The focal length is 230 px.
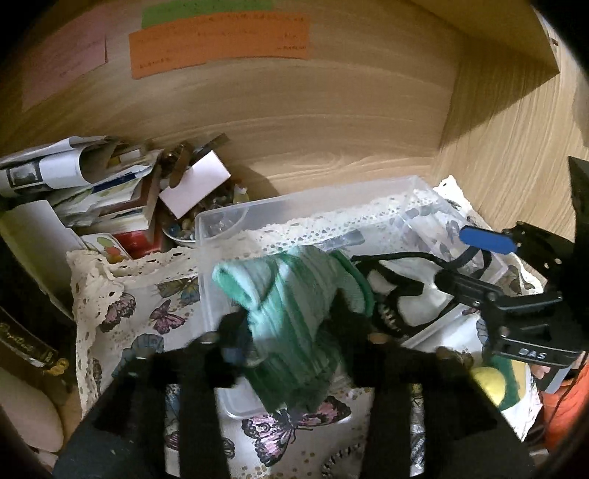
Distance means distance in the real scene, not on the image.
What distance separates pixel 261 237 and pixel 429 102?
0.364 m

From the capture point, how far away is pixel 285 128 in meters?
0.264

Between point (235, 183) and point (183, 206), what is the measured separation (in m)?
0.102

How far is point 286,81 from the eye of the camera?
21.9 cm

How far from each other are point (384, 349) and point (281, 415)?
0.381ft

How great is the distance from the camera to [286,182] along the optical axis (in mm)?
327

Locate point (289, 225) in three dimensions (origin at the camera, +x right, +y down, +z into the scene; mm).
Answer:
(-3, -17, 245)

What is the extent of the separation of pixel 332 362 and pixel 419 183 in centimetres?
22.3

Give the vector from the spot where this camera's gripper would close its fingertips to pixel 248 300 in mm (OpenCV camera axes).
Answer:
(-20, -8, -33)

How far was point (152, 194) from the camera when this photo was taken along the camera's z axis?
17.8 cm

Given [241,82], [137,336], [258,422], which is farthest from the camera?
[241,82]

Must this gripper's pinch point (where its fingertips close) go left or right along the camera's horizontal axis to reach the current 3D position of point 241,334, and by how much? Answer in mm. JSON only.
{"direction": "left", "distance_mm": 21}

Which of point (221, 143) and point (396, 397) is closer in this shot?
point (396, 397)

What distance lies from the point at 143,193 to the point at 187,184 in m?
0.046

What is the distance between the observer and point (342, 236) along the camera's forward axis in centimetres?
24.8

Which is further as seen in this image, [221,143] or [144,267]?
[221,143]

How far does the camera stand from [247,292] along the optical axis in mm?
97

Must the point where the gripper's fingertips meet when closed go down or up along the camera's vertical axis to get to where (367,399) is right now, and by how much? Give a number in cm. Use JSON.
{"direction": "down", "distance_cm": 8.9}

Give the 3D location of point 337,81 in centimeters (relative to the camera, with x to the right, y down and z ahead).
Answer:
(5.6, -20.1, 22.9)

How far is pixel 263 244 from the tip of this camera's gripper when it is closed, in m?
0.106

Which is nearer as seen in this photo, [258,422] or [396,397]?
[396,397]

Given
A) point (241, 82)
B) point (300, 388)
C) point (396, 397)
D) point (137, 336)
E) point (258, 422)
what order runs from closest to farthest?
point (396, 397) → point (300, 388) → point (258, 422) → point (137, 336) → point (241, 82)

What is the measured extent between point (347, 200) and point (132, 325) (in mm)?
259

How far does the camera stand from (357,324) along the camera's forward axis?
88 millimetres

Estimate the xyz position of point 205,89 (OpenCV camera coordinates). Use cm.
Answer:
(-9.7, -16.7, 19.4)

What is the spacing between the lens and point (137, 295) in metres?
0.190

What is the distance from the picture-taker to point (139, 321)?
0.564ft
